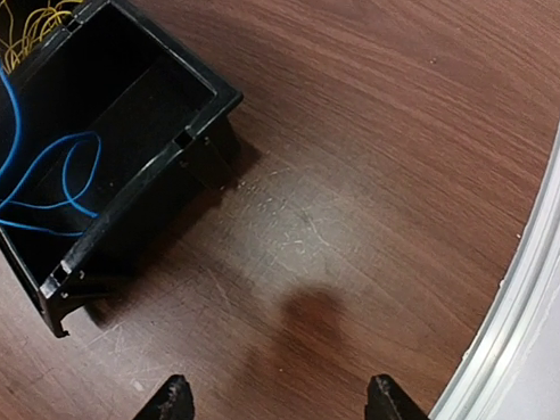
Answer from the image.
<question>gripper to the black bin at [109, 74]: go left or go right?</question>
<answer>Left.</answer>
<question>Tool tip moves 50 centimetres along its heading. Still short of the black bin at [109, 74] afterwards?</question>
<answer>No.</answer>
